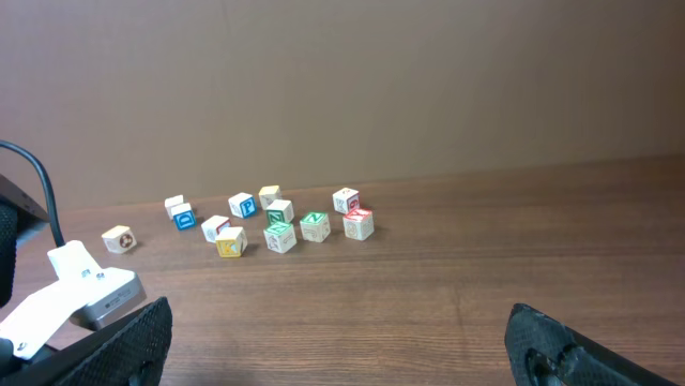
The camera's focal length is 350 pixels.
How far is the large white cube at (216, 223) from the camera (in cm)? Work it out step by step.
True size ≈ 3.8 cm
Endpoints: (205, 236), (223, 216)
Size in pixels = √((223 - 205)² + (236 - 216)²) = 27 px
Distance from the camera = focal length × true size / size in pixels = 350 × 3.8 / 27 = 49.3 cm
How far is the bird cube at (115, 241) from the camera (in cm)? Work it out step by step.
True size ≈ 4.1 cm
Endpoints: (106, 246), (131, 233)
Size in pixels = √((131 - 106)² + (246 - 233)²) = 28 px
Distance from the camera = focal length × true size / size in pixels = 350 × 4.1 / 28 = 51.2 cm
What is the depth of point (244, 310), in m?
0.38
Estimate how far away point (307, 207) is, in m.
0.58
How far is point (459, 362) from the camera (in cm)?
28.3
